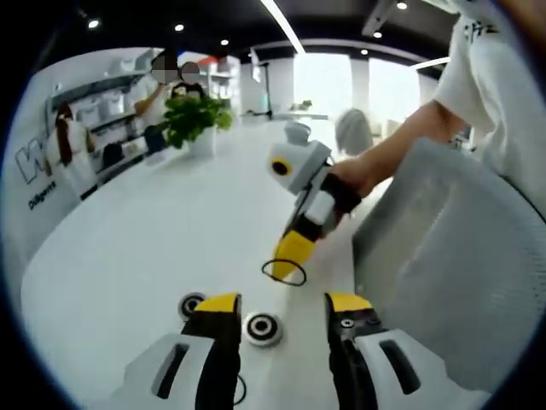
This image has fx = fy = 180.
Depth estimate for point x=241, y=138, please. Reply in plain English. The camera sees point x=241, y=138 at a depth of 102.3cm.
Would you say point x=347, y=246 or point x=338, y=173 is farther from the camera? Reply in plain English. Comparing point x=347, y=246 with point x=338, y=173, the object at greater depth is point x=347, y=246.
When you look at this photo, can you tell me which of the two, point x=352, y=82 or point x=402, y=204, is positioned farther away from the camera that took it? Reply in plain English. In this photo, of point x=352, y=82 and point x=402, y=204, the more distant one is point x=352, y=82.
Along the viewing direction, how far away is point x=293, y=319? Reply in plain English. Seen from the camera, point x=293, y=319 lies at a depth of 17.6cm.
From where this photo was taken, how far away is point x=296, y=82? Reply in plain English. Seen from the camera, point x=296, y=82 lies at a depth of 421.4cm.
